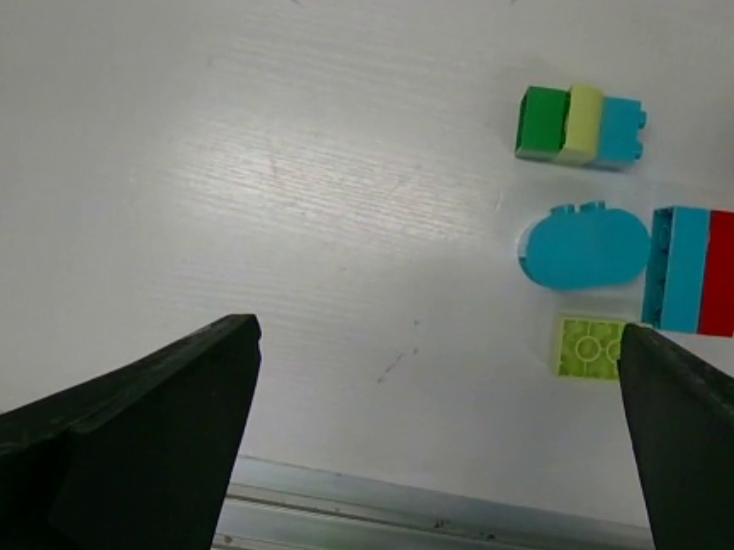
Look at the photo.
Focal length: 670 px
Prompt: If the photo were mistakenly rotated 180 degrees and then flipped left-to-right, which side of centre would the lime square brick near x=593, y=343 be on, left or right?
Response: right

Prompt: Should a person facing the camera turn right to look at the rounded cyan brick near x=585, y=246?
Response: no

